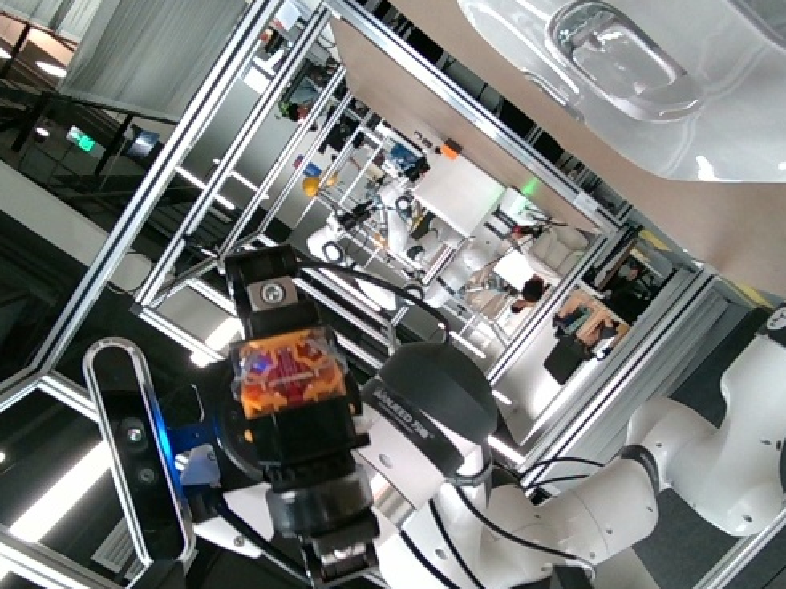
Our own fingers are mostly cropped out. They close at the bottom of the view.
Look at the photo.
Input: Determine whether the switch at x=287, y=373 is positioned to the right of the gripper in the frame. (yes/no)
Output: no
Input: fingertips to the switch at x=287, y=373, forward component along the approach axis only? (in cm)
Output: 11.9
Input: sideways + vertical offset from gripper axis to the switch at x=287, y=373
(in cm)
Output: 4.5 left; 3.7 up
